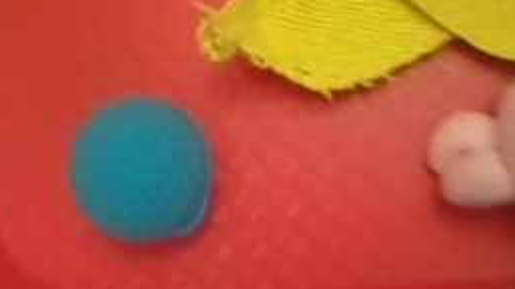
The blue ball would fall on which page of a book spread, right or left, if the image is printed mirrored? Return JSON.

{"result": "right"}

If the image were cropped to keep only x >= width / 2, would the blue ball be cut out? Return JSON.

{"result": "yes"}

